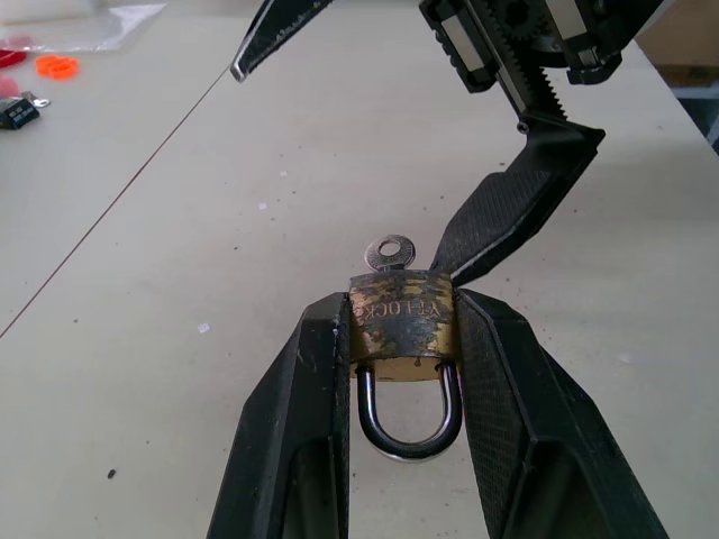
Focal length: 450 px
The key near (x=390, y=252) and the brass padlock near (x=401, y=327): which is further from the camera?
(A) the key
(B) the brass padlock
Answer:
A
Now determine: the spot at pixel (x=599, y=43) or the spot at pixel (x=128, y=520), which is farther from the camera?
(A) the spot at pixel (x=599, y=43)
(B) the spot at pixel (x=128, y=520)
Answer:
B
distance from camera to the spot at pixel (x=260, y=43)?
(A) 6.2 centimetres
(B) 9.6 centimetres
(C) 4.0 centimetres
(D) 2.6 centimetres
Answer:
B
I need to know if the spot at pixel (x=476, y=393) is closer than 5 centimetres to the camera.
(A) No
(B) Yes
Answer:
A
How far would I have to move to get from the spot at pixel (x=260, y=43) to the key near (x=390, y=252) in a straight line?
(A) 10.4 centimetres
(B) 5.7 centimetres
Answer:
B
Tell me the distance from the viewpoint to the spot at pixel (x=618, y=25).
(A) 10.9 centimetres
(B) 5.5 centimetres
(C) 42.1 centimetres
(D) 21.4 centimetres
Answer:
A
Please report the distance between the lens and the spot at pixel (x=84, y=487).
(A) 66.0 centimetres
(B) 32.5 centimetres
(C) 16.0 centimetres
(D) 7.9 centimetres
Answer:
C
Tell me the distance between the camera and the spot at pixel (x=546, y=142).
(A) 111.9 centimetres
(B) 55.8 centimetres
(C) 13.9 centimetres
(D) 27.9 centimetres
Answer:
C
